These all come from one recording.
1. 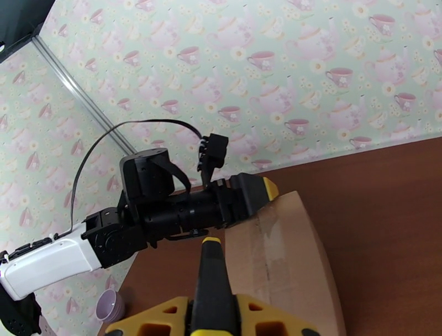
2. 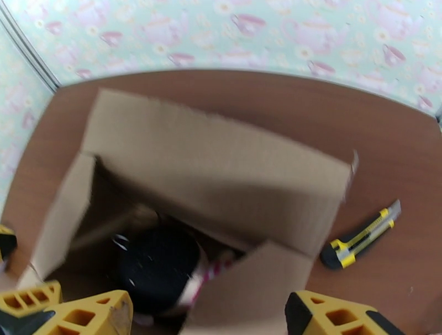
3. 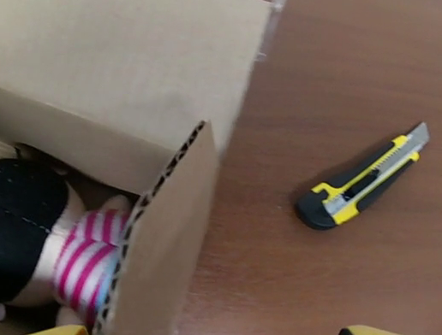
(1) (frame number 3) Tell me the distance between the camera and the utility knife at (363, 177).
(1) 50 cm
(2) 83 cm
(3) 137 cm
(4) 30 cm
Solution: (4) 30 cm
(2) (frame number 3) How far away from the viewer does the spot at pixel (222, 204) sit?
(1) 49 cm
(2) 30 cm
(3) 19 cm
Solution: (2) 30 cm
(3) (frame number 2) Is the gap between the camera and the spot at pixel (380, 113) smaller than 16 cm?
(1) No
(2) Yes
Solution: (1) No
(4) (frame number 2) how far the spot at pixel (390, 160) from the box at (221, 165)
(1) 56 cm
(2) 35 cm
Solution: (2) 35 cm
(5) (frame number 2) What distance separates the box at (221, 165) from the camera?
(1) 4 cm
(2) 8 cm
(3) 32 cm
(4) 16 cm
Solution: (4) 16 cm
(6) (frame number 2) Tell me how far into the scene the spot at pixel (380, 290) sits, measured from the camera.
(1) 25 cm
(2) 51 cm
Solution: (1) 25 cm
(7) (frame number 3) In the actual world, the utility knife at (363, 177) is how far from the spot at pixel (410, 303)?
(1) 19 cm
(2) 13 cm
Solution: (2) 13 cm
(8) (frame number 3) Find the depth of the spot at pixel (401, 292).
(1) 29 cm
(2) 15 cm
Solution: (1) 29 cm
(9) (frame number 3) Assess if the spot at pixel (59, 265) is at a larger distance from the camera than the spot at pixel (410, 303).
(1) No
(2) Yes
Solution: (1) No
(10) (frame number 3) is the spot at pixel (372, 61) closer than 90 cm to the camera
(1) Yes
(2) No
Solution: (1) Yes
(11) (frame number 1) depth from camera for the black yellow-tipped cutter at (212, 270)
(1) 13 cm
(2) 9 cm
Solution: (2) 9 cm
